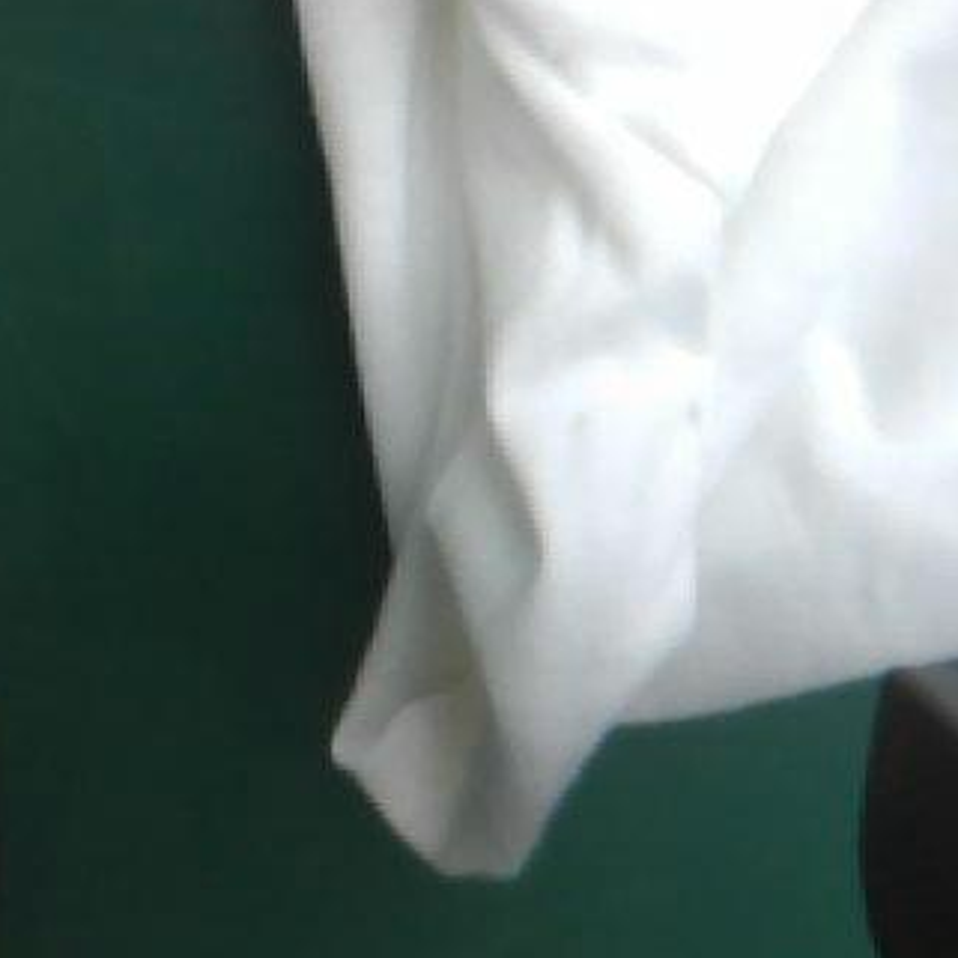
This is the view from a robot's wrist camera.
**Question:** What is the up/down distance the TCP must travel in the tool frame to align with the T-shirt located at (470, 774)? Roughly is fine.
**Answer:** 1 centimetre down.

